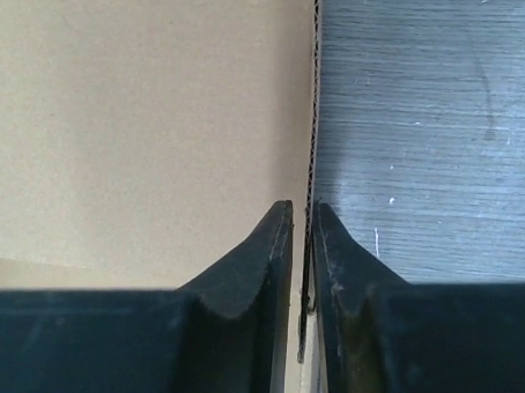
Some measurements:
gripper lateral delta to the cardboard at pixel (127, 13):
8 centimetres to the left
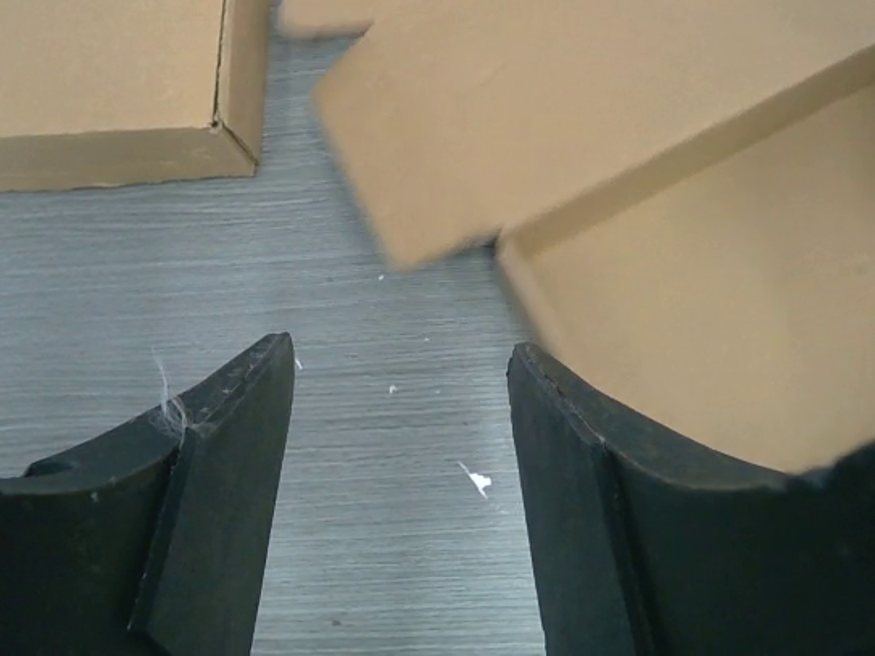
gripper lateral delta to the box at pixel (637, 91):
12 centimetres to the right
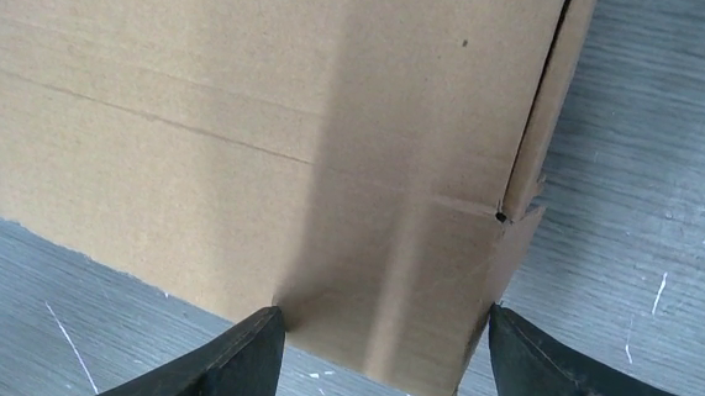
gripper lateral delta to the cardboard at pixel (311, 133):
2 centimetres to the left
